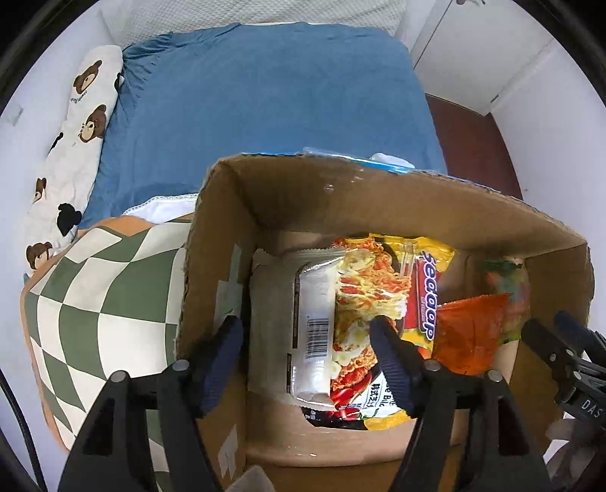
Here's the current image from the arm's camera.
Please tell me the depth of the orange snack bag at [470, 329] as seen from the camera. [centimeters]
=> Roughly 14.2 cm.
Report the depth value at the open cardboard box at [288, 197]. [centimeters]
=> Roughly 12.2 cm.
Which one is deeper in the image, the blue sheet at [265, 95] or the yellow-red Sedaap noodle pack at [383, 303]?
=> The blue sheet.
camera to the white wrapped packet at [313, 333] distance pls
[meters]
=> Roughly 0.137 m.
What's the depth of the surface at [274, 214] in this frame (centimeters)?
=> Roughly 15.1 cm.
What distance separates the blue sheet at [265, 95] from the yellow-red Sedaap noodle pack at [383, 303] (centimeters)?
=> Roughly 69.9 cm.
